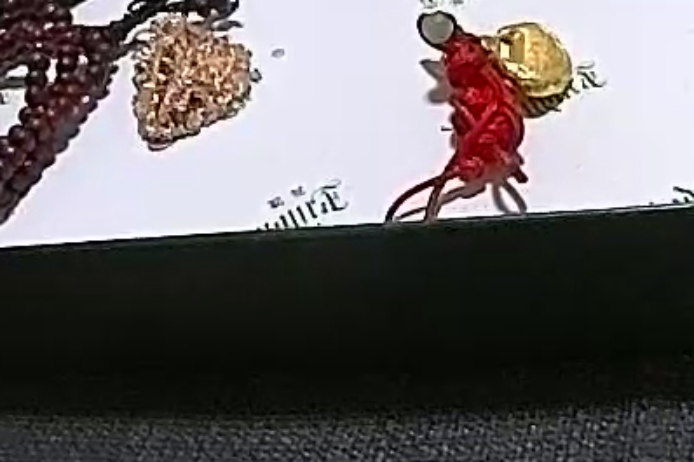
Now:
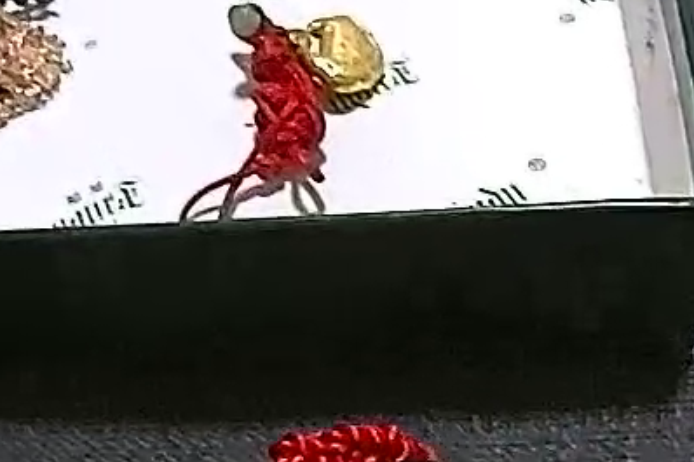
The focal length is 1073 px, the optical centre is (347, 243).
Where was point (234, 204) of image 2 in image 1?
[438, 206]
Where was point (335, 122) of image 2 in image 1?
[531, 125]
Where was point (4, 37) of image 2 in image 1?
[191, 47]
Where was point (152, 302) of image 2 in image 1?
[377, 299]
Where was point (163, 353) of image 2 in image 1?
[381, 349]
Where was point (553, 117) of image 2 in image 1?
out of view
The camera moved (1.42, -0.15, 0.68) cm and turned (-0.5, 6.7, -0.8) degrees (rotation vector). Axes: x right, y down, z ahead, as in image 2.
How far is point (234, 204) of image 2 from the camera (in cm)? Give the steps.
Match in image 1: (438, 206)
Lens distortion: small
With the camera's turn undone = (438, 206) rotated by (0.5, -6.7, 0.8) degrees = (313, 197)
Disparity in x = 313 − 234 = 79 px
Pixels from centre = 313 − 347 = -34 px
Depth = (focal length × move right − pixels from centre × move ahead) ÷ disparity = (1073 × 1.42 − (-34) × 0.68) ÷ 79 = (1523.66 − (-23.12)) ÷ 79 = 1546.78 ÷ 79 = 19.6 cm
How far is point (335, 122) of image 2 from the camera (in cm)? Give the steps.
Match in image 1: (531, 125)
Lens distortion: small
With the camera's turn undone = (531, 125) rotated by (0.5, -6.7, 0.8) degrees = (406, 119)
Disparity in x = 406 − 335 = 71 px
Pixels from centre = 406 − 347 = 59 px
Depth = (focal length × move right − pixels from centre × move ahead) ÷ disparity = (1073 × 1.42 − 59 × 0.68) ÷ 71 = (1523.66 − 40.12) ÷ 71 = 1483.54 ÷ 71 = 20.9 cm
